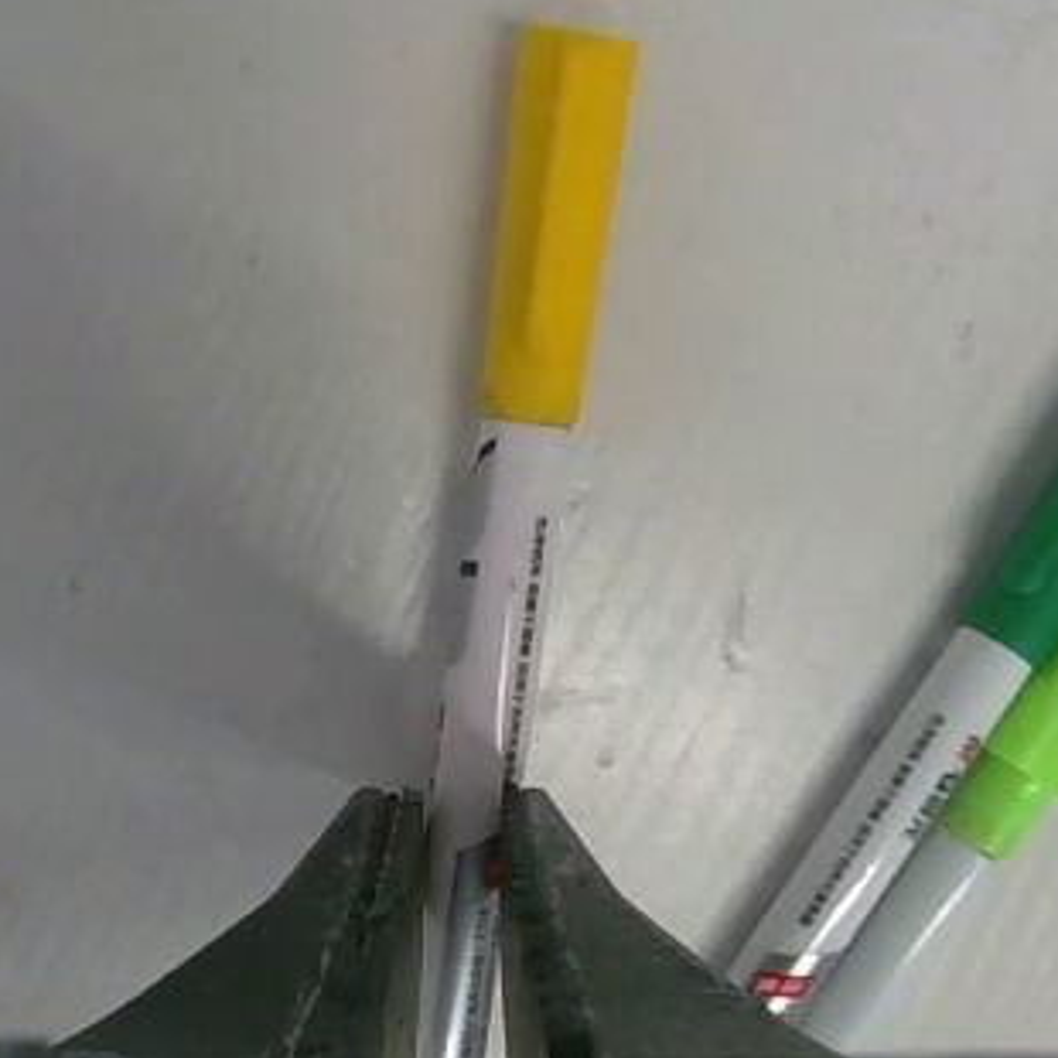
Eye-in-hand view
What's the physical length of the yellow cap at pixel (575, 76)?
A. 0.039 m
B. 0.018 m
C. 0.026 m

A.

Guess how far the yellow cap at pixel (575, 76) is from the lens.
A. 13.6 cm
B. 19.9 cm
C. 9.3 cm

A.

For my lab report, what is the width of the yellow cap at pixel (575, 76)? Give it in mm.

12 mm

